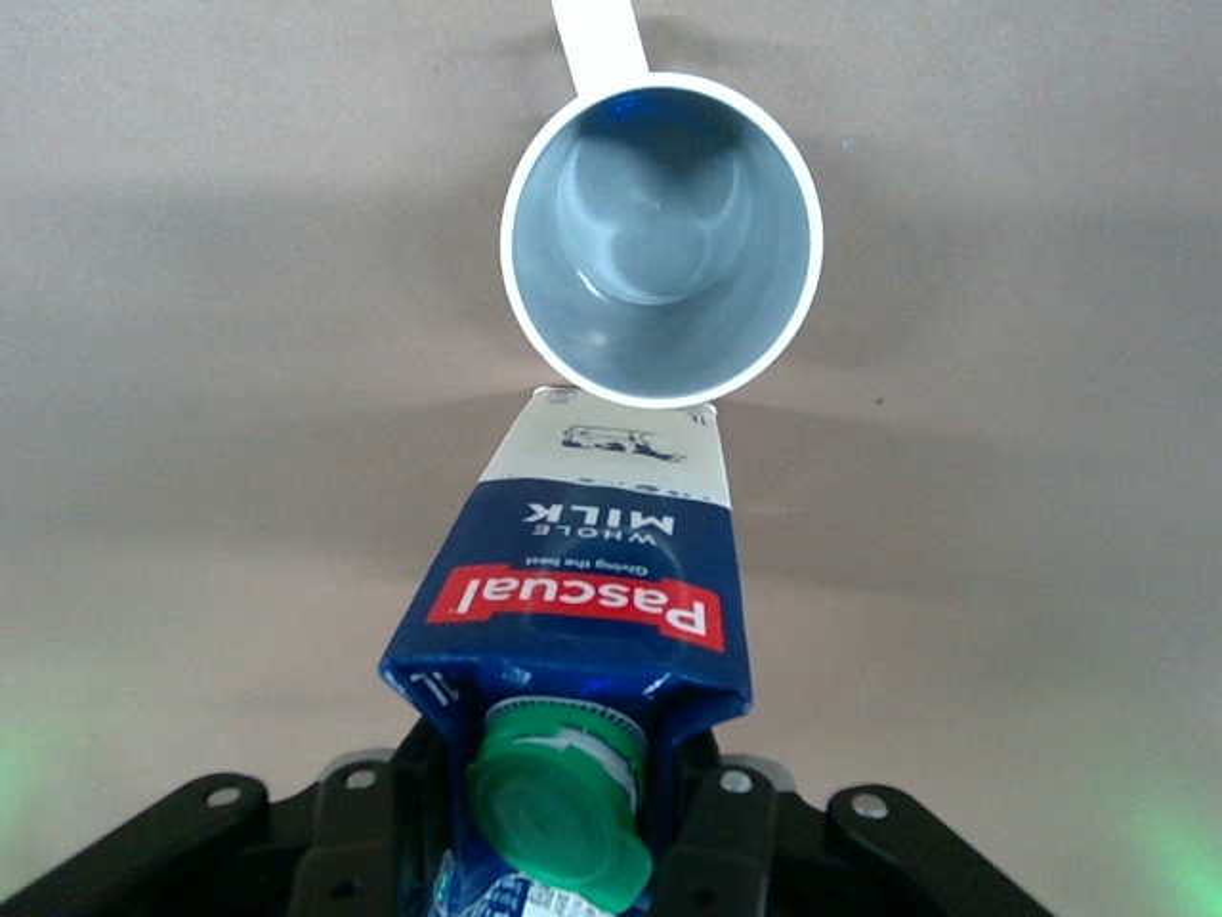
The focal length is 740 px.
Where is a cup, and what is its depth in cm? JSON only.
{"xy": [663, 220], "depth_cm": 27.1}
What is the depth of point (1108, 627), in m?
0.348
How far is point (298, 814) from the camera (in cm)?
11.5
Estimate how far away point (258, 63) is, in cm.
25.5
